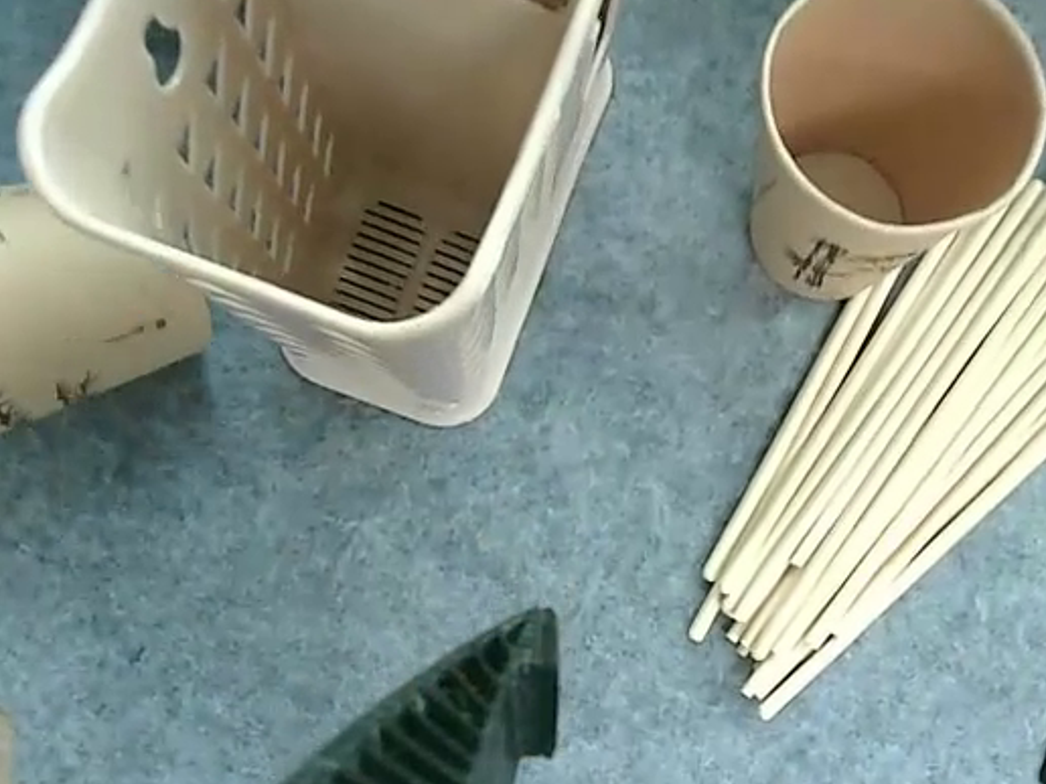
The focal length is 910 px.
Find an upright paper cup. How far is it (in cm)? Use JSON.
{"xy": [905, 90], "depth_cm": 27.7}
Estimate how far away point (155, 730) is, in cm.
28.5
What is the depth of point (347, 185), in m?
0.289
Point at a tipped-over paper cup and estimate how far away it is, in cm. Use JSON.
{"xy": [53, 331], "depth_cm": 23.6}
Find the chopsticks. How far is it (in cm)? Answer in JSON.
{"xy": [925, 412], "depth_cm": 30.8}
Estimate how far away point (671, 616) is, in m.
0.305
